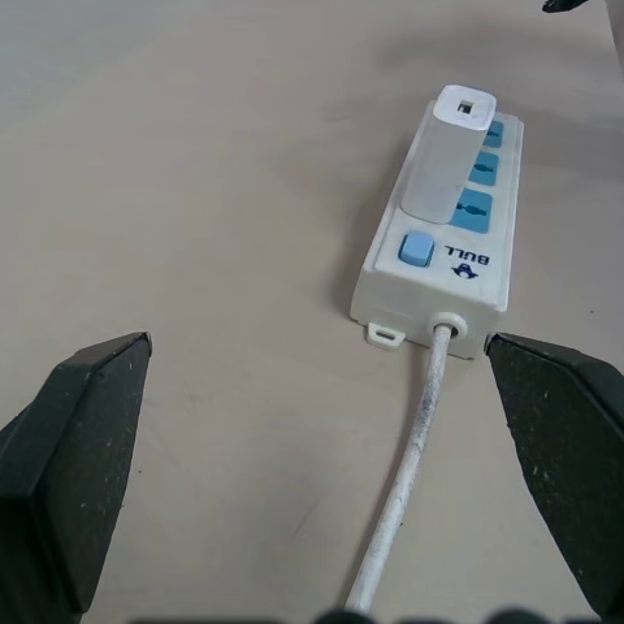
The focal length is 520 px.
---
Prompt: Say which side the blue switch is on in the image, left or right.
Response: right

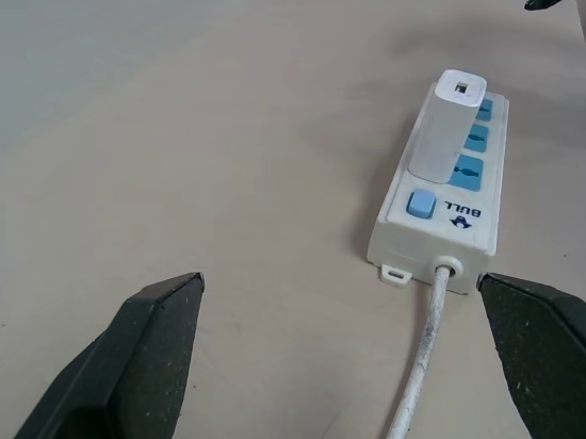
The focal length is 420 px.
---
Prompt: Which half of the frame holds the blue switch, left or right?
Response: right

